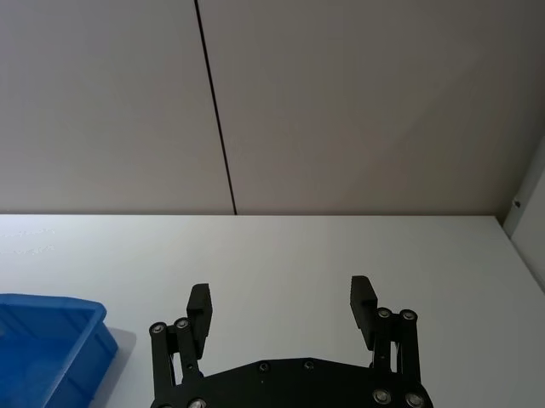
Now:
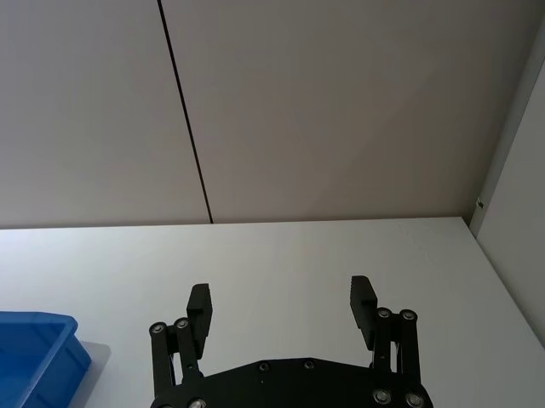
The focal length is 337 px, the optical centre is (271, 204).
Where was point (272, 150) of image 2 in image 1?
[300, 142]
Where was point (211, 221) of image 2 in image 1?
[235, 212]
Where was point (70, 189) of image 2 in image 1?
[97, 177]
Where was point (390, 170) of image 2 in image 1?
[421, 165]
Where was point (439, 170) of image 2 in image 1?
[474, 167]
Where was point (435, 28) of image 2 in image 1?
[479, 16]
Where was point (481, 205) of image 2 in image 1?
[518, 204]
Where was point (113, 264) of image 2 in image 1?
[139, 253]
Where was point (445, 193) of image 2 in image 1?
[479, 191]
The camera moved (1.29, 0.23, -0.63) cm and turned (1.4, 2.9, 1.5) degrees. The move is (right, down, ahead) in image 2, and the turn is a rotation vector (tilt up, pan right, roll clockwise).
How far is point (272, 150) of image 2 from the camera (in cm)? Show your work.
Match in image 1: (300, 142)
Lens distortion: small
Corrected for the turn = (300, 142) rotated by (-1.4, -2.9, -1.5) degrees = (281, 150)
Disparity in x = 281 - 272 = 9 px, too small to triangulate
Estimated depth ≈ 50.6 cm
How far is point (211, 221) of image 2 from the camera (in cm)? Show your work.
Match in image 1: (235, 212)
Lens distortion: small
Corrected for the turn = (235, 212) rotated by (-1.4, -2.9, -1.5) degrees = (218, 221)
Disparity in x = 218 - 211 = 7 px, too small to triangulate
Estimated depth ≈ 60.1 cm
